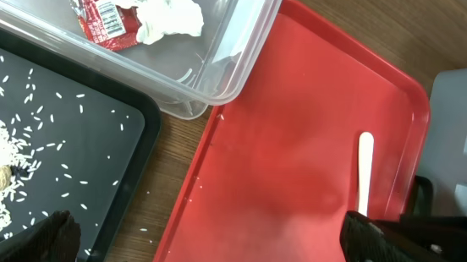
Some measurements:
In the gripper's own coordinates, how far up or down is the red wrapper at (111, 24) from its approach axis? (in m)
0.048 meters up
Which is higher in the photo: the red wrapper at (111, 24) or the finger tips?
the red wrapper at (111, 24)
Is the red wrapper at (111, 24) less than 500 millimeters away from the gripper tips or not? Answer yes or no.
yes
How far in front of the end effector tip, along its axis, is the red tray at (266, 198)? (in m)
around 0.174 meters
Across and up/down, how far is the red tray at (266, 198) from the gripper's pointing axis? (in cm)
6.4 centimeters to the right, 13.6 centimeters down
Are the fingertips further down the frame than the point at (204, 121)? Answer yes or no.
yes
